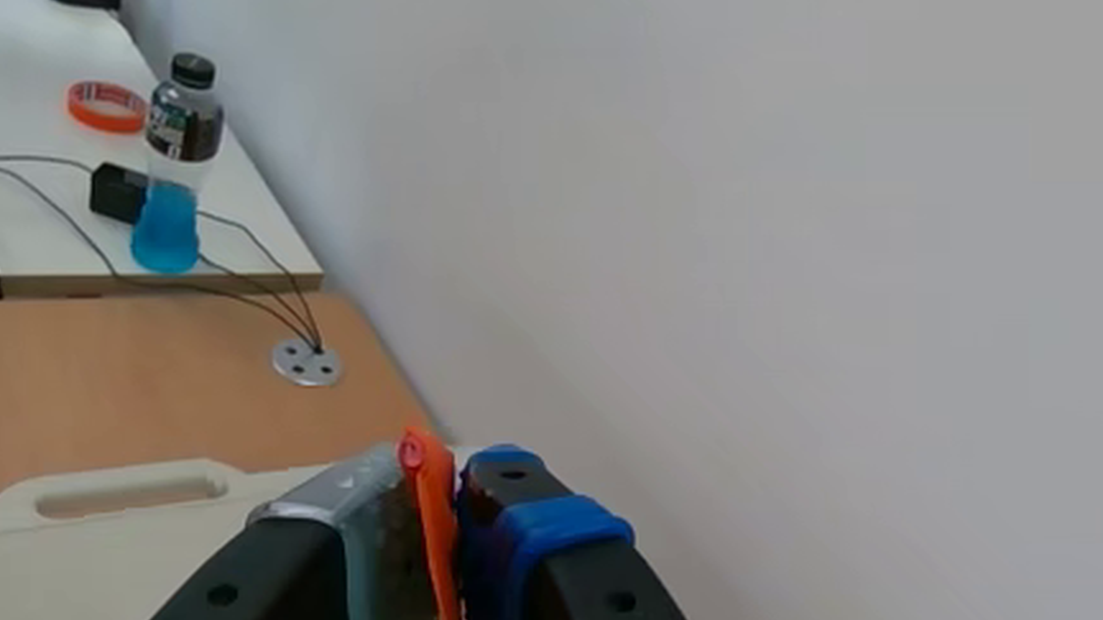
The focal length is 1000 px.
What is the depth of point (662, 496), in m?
0.80
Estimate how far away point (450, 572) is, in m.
0.12
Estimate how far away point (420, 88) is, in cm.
97.9
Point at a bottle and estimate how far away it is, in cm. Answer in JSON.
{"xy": [185, 110], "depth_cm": 92.7}
